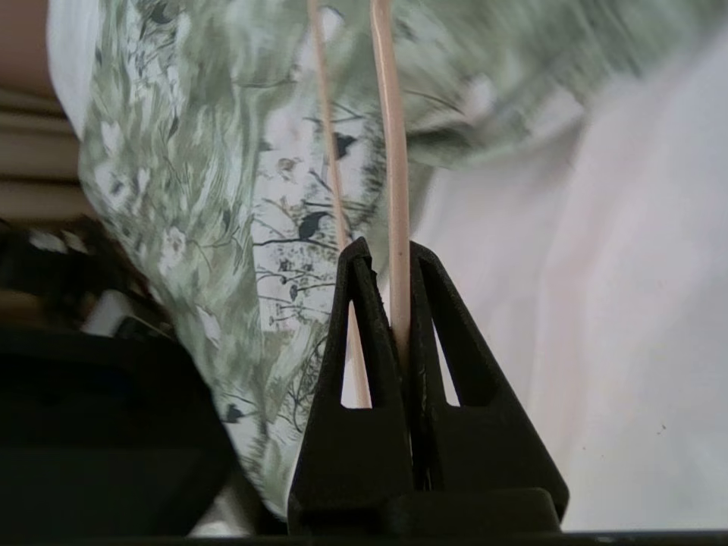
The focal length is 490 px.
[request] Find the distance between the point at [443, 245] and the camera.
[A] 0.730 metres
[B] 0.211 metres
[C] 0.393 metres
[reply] [B] 0.211 metres
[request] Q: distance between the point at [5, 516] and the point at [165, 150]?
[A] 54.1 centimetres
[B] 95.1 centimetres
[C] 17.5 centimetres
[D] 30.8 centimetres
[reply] [D] 30.8 centimetres
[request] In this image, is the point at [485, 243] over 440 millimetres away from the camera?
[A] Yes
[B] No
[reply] [B] No
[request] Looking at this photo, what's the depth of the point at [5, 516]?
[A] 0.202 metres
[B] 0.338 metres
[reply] [B] 0.338 metres
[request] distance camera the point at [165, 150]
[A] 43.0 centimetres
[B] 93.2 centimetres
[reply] [A] 43.0 centimetres
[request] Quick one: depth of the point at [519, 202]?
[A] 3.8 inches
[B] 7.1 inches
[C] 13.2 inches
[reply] [B] 7.1 inches
